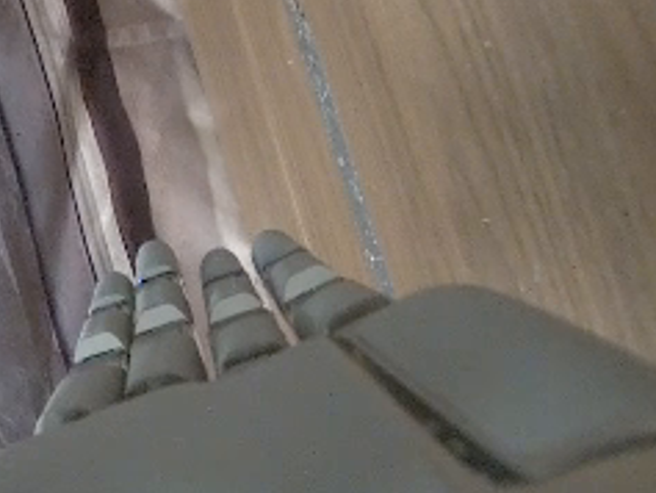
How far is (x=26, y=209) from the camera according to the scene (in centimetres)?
49.7

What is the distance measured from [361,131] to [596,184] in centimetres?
12.4

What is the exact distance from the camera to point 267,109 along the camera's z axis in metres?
0.413

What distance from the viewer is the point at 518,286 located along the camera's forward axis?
0.744 ft

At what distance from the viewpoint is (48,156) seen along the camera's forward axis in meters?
0.506

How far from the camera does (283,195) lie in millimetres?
435

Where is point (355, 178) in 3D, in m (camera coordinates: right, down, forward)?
(0.009, -0.029, 0.316)

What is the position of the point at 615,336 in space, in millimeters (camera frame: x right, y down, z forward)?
(67, 21, 197)

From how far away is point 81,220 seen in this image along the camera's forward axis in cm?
52.9

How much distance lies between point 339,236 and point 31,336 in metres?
0.310

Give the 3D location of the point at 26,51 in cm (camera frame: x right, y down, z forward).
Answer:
(-25.4, -15.8, 48.9)

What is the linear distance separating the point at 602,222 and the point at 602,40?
4.2cm

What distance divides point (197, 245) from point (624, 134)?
0.435 metres

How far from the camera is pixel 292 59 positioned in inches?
13.69

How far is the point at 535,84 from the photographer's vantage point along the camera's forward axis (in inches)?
7.59

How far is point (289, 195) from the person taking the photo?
0.424 m
